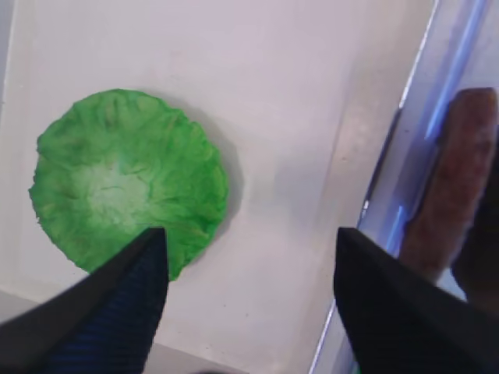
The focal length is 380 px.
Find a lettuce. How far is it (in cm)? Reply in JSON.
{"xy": [129, 179], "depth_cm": 22.3}
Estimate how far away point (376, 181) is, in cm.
22.7
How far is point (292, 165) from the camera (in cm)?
23.3
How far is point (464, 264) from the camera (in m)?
0.161
